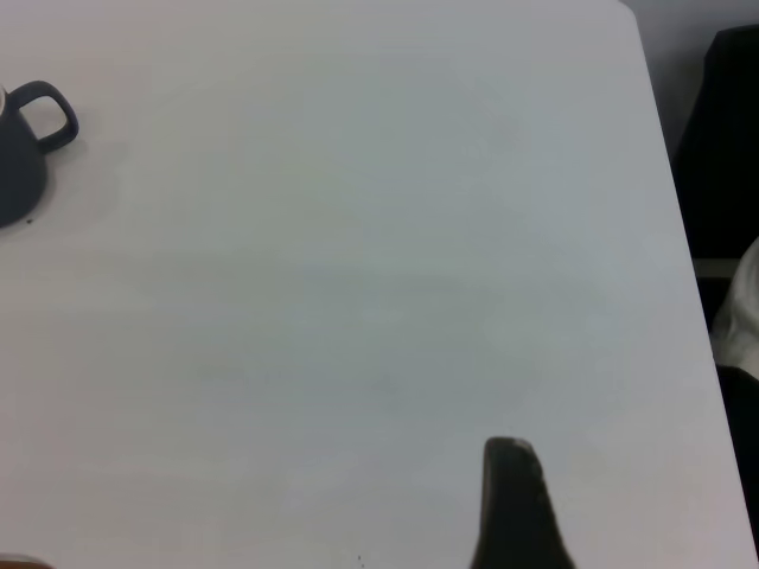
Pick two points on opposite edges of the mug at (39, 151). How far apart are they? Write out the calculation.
Physical span ≈ 8.7 cm
Endpoints: (39, 81), (39, 200)
Span in the image = 200 - 81 = 119 px
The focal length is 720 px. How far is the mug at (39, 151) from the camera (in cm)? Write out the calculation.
Depth = focal length · physical span / span in the image = 720 · 8.7 / 119 = 52.6 cm
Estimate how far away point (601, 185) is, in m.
0.594
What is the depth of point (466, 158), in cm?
60.2
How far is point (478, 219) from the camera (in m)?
0.571
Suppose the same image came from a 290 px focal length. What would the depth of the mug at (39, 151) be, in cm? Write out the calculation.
Depth = focal length · physical span / span in the image = 290 · 8.7 / 119 = 21.2 cm
